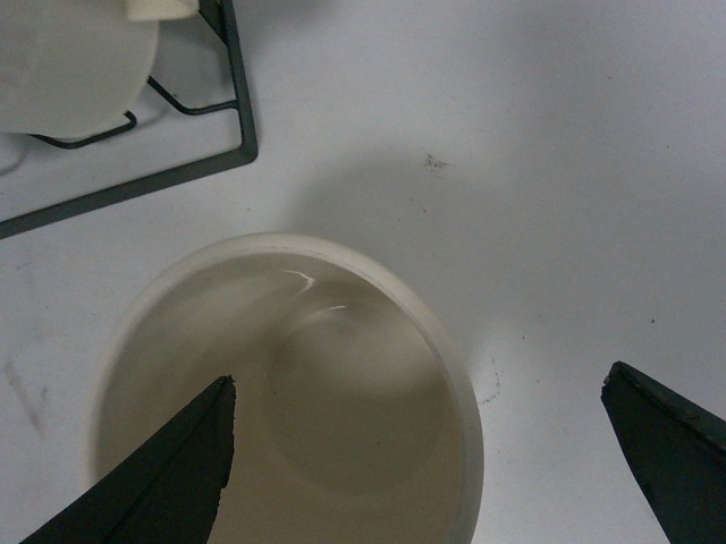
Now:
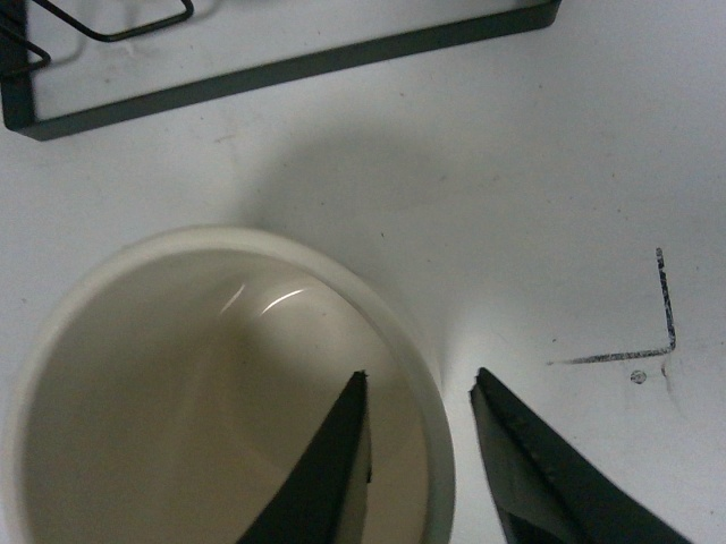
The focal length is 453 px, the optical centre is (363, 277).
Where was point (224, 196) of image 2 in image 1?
[22, 313]
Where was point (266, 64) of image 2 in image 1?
[52, 204]
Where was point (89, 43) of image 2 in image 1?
out of view
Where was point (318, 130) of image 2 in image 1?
[92, 255]
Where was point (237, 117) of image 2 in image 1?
[34, 247]
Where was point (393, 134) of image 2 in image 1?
[145, 254]
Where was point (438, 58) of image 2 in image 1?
[179, 191]
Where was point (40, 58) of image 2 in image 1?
out of view
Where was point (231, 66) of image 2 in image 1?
[28, 207]
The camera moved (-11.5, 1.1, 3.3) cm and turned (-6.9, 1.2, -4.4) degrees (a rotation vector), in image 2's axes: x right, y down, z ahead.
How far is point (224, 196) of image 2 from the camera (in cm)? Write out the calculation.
Match in image 1: (22, 313)
Lens distortion: small
With the camera's turn undone = (22, 313) rotated by (6.9, -1.2, 4.4) degrees = (7, 231)
Disparity in x = 7 − 224 = -217 px
Pixels from centre = 7 − 363 = -356 px
Depth = (focal length × move right − pixels from centre × move ahead) ÷ disparity = (453 × (-11.5) − (-356) × 3.3) ÷ (-217) = (-5209.5 − (-1174.8)) ÷ (-217) = -4034.7 ÷ (-217) = 18.6 cm
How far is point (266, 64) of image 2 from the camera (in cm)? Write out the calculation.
Match in image 1: (52, 204)
Lens distortion: small
With the camera's turn undone = (52, 204) rotated by (6.9, -1.2, 4.4) degrees = (37, 120)
Disparity in x = 37 − 266 = -229 px
Pixels from centre = 37 − 363 = -326 px
Depth = (focal length × move right − pixels from centre × move ahead) ÷ disparity = (453 × (-11.5) − (-326) × 3.3) ÷ (-229) = (-5209.5 − (-1075.8)) ÷ (-229) = -4133.7 ÷ (-229) = 18.1 cm
